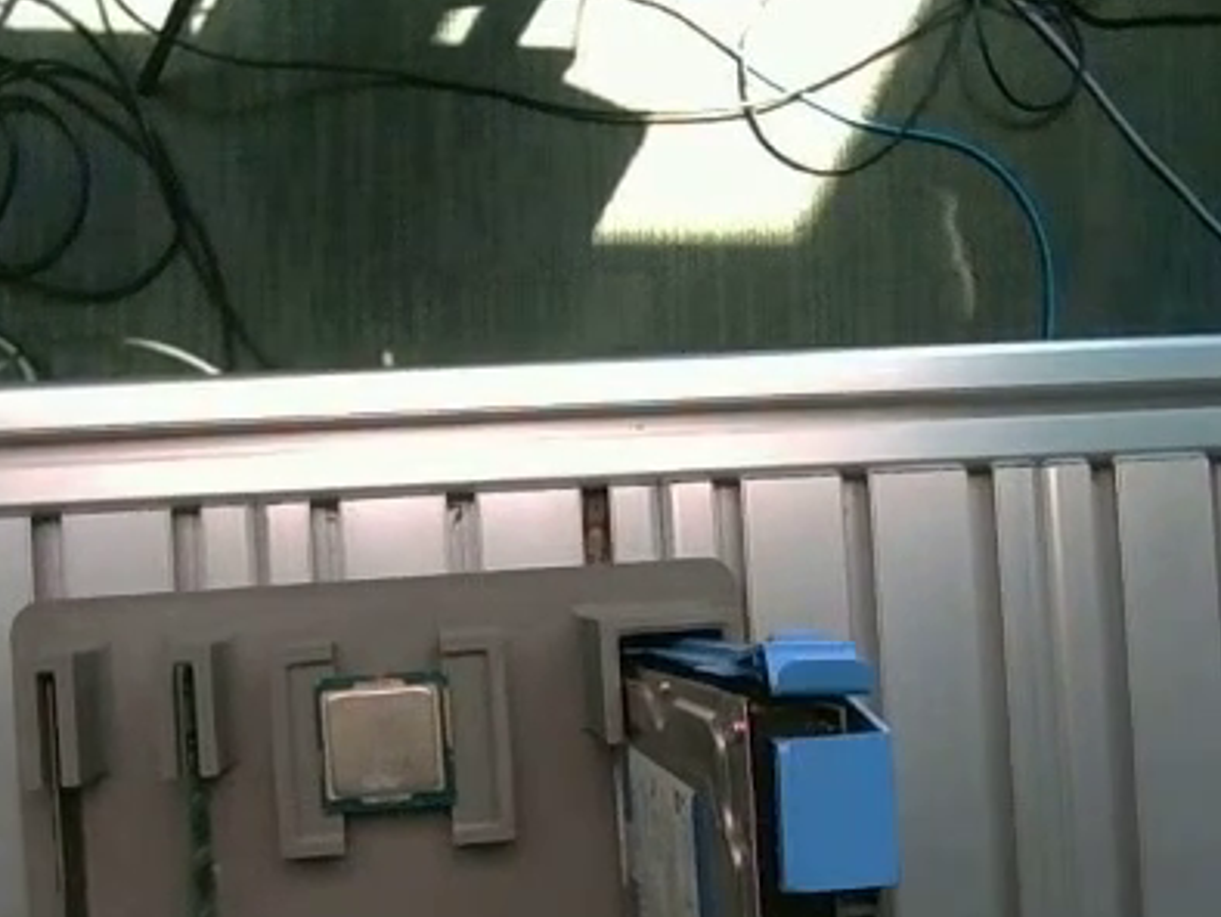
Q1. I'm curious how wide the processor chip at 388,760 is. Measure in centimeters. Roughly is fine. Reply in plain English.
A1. Somewhere near 3 cm.

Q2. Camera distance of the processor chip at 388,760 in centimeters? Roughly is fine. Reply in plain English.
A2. The camera is 34 cm from the processor chip at 388,760.

